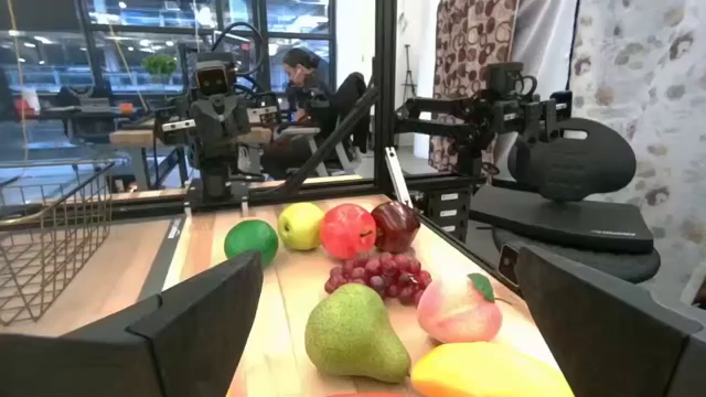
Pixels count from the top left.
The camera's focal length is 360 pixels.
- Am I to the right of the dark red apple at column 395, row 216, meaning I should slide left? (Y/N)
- N
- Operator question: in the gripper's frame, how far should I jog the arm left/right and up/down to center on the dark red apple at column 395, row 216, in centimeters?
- 4.8 centimeters to the right, then 15.1 centimeters down
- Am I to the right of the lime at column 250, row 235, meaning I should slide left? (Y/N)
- Y
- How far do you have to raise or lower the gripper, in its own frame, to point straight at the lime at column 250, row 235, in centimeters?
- 15.2 centimeters down
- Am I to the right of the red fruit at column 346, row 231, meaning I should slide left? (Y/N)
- Y
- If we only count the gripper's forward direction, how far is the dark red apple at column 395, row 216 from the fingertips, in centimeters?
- 40.8 centimeters
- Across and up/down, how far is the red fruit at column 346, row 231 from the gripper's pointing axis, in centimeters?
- 2.5 centimeters to the left, then 15.3 centimeters down
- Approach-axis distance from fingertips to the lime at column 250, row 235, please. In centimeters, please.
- 34.2 centimeters
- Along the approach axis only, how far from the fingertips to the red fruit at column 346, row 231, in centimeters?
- 35.9 centimeters
